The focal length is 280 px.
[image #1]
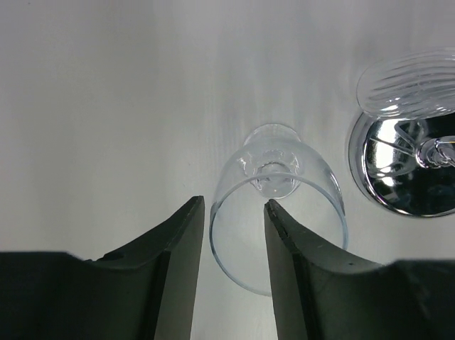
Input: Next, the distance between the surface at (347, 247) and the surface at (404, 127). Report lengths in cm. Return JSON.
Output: {"result_cm": 14.6}
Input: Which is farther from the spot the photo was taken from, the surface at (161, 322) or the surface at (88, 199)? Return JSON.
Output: {"result": "surface at (88, 199)"}
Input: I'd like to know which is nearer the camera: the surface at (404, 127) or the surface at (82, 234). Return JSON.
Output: {"result": "surface at (404, 127)"}
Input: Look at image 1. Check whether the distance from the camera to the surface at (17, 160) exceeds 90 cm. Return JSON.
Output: {"result": false}
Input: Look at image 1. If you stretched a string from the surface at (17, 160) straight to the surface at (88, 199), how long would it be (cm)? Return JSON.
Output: {"result_cm": 10.6}
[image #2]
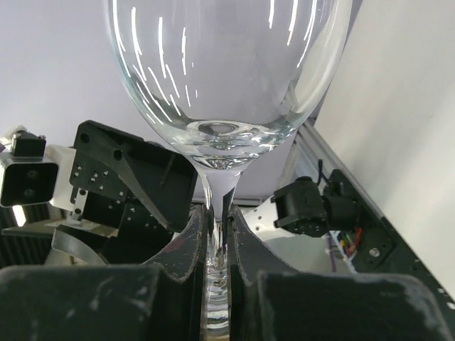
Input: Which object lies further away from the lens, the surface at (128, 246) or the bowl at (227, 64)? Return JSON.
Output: {"result": "surface at (128, 246)"}
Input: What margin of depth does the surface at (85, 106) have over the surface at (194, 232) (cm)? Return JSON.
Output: {"result_cm": 52.2}
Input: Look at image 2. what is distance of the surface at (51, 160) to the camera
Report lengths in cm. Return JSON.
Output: {"result_cm": 24.2}
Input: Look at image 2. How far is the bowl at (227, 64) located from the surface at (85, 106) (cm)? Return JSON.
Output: {"result_cm": 63.4}
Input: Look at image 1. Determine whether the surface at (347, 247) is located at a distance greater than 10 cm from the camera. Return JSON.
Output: {"result": true}
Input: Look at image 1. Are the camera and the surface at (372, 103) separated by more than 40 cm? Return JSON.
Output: {"result": false}
